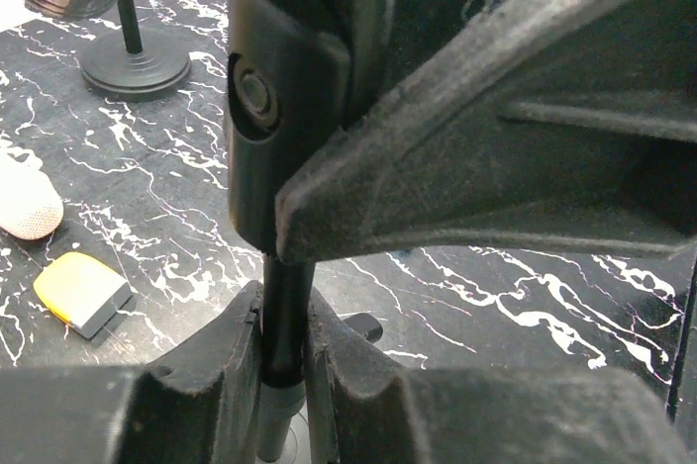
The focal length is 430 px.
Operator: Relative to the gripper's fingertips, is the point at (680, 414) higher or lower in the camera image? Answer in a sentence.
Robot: In the camera image, the point at (680, 414) appears lower than the gripper's fingertips.
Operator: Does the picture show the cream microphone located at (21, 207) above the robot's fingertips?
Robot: Yes.
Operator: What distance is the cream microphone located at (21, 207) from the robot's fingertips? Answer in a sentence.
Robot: The separation between the fingertips and the cream microphone located at (21, 207) measures 23.6 centimetres.
